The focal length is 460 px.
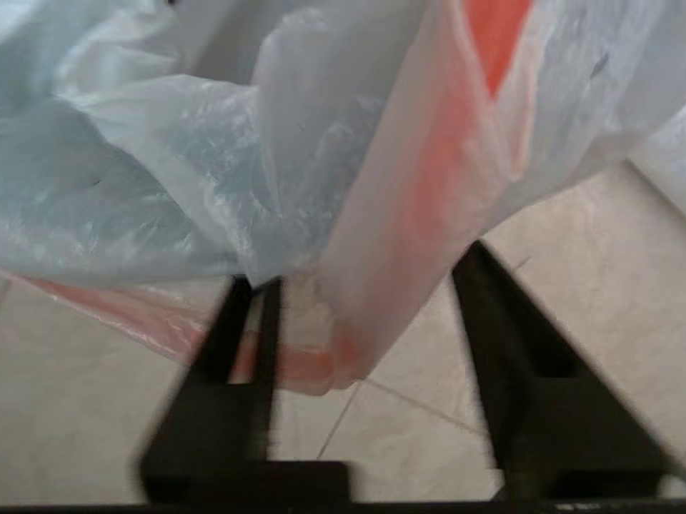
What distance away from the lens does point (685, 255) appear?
0.39 m

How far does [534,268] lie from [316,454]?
0.817ft

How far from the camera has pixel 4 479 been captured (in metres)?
0.39

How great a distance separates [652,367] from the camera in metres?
0.41

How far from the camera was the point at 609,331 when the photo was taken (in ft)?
1.31

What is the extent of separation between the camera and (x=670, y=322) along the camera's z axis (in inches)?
15.80

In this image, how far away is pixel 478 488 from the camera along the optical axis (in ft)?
1.38

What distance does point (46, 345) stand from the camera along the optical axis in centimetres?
37.6

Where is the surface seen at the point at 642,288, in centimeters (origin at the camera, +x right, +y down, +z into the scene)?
(25.5, 2.7, 39.5)

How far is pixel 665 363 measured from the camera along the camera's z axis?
40.8 centimetres

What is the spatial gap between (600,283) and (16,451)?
528 millimetres

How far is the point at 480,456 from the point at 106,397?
33.5 cm

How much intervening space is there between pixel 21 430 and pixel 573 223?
1.659 feet

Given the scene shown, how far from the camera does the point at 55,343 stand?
0.38 metres

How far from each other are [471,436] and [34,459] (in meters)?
0.39

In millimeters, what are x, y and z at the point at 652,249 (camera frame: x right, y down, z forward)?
(260, -6, 390)

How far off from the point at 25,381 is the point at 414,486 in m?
0.35

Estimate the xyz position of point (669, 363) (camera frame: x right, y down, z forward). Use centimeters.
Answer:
(28.8, 9.4, 40.8)
